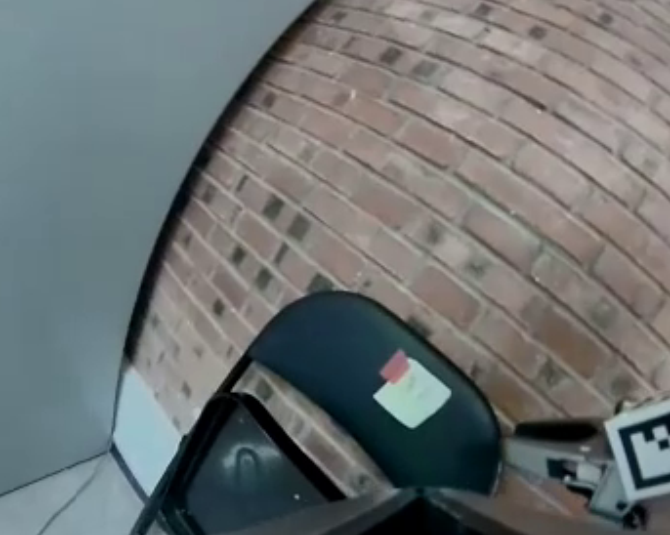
[request] Along the viewing direction, how far away is point (297,190)?
[reply] 21.7 in.
[request] Compared with point (321,77), is the chair at (344,391) farther from the camera? Yes or no?
[reply] No.
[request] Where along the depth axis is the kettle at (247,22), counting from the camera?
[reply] Kettle not visible.
